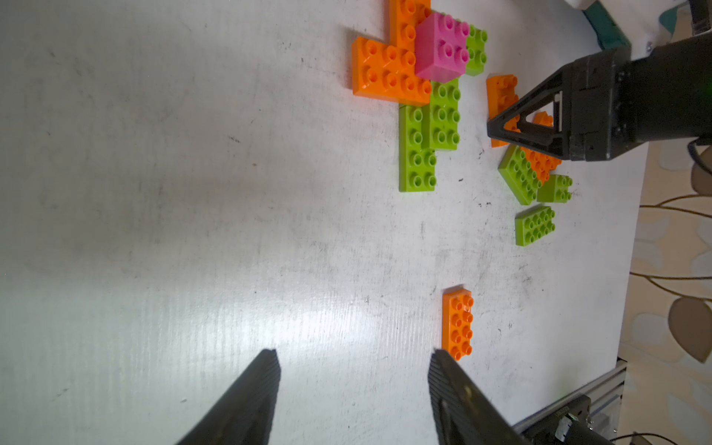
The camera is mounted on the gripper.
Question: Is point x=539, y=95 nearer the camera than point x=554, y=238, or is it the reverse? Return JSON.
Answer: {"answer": "point x=539, y=95"}

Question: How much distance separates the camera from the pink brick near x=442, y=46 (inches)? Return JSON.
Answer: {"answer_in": 6.5}

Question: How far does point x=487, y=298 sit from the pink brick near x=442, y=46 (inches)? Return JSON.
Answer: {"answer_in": 9.5}

